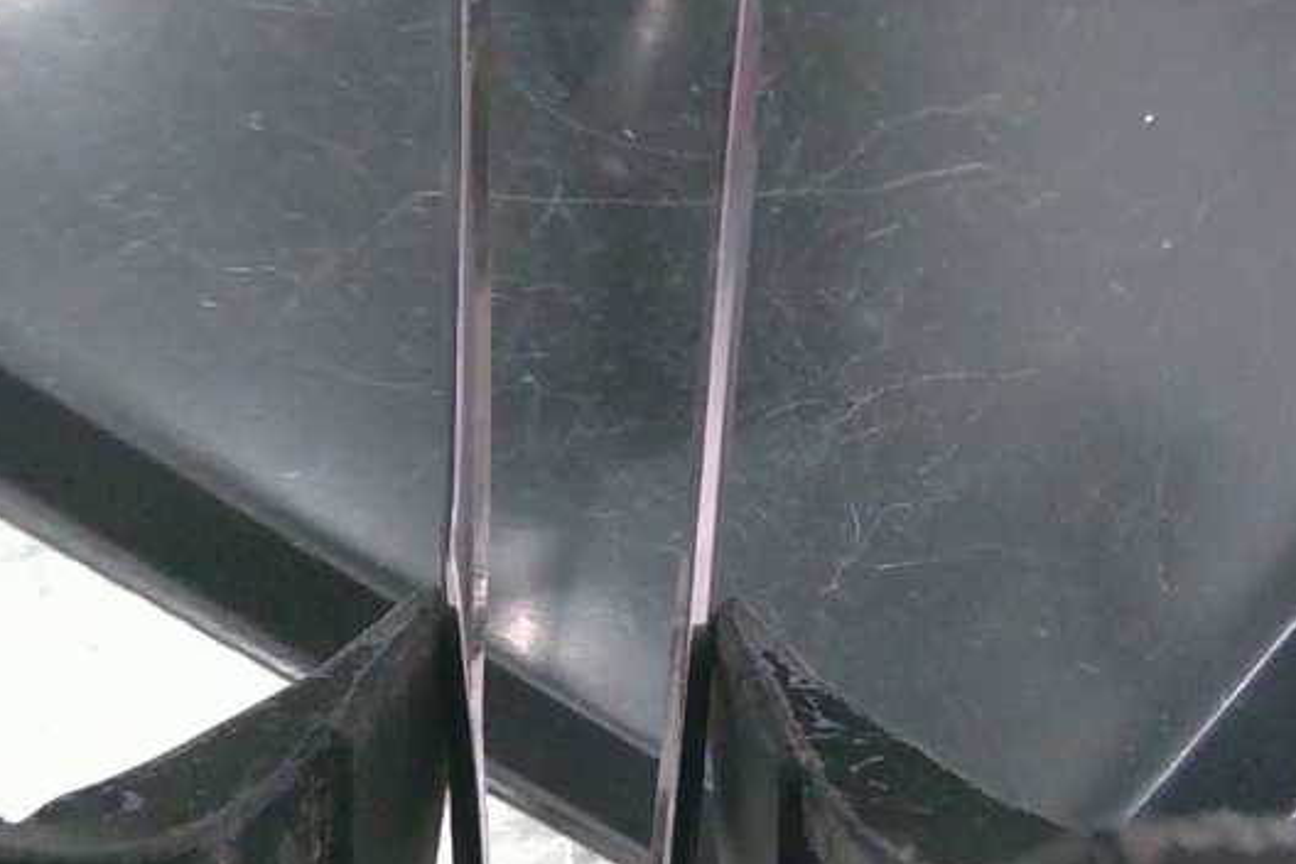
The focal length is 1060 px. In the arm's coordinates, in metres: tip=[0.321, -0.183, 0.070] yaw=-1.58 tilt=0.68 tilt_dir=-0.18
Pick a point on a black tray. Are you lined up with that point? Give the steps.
Black tray: pixel (1211, 322)
Spot straight below the gripper: (552, 507)
Error right in the image ≈ 0.137 m
Error up in the image ≈ 0.036 m
Image right, in the arm's axes = (cos(yaw), sin(yaw)) = (cos(-1.58), sin(-1.58)) = (-0.009, -1.000)
Image up, in the arm's axes = (-sin(yaw), cos(yaw)) = (1.000, -0.009)
Move = error right × image right + error up × image up = 0.137 × (-0.009, -1.000) + 0.036 × (1.000, -0.009) = (0.035, -0.137) m
New position = tip + move = (0.321, -0.183) + (0.035, -0.137) = (0.356, -0.320) m
Distance to move = √(0.035² + (-0.137)²) = 0.141 m
Lined up (within 0.02 m)? 0.141 ≥ 0.02, so no
